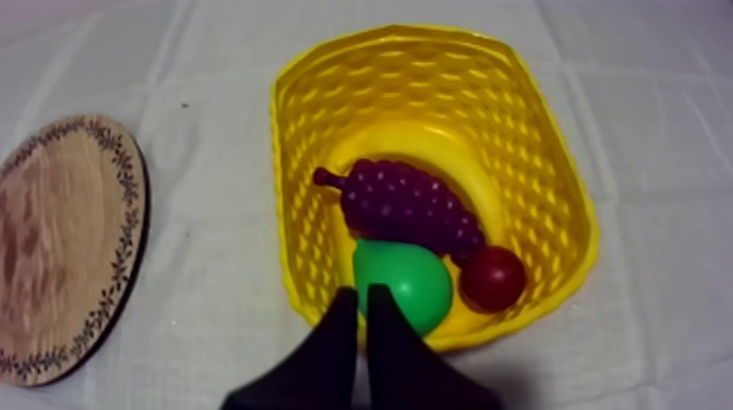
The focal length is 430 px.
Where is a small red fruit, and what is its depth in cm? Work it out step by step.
Pixel: (493, 277)
Edges: (462, 294), (523, 264)
Size in the image = √((523 − 462)² + (294 − 264)²) = 68 px
True size ≈ 4.6 cm
Distance from the camera = focal length × true size ÷ size in the image = 430 × 4.6 ÷ 68 = 29.1 cm
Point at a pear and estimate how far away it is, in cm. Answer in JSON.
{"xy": [412, 286], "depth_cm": 25.5}
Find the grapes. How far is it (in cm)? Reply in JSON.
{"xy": [408, 205], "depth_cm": 27.8}
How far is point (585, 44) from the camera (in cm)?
42.4
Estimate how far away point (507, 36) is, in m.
0.43
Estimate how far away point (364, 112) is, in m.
0.35
